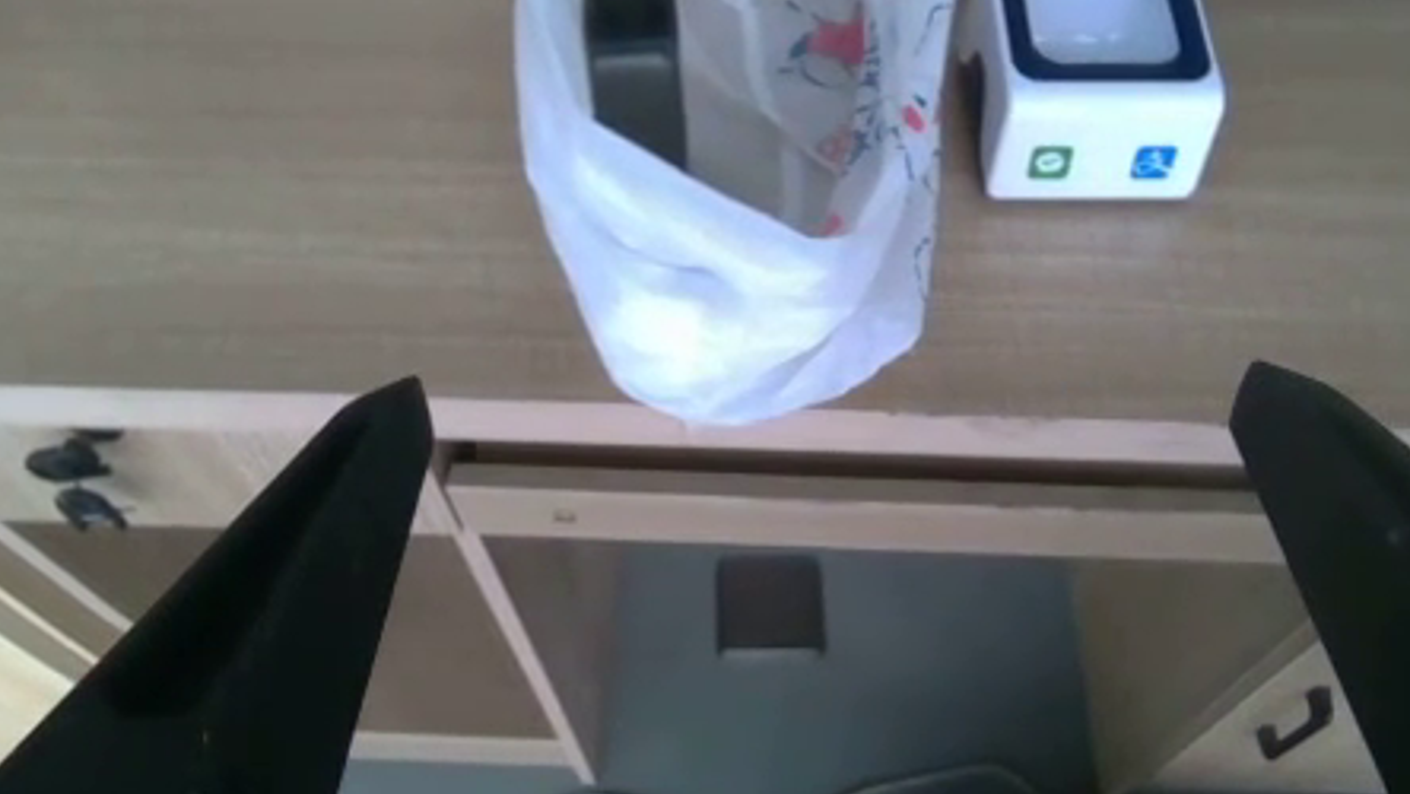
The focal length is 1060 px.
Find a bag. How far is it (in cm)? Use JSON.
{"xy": [747, 262], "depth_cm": 32.3}
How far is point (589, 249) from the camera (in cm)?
35.4
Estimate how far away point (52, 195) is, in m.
0.478
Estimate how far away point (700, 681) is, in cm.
110.5
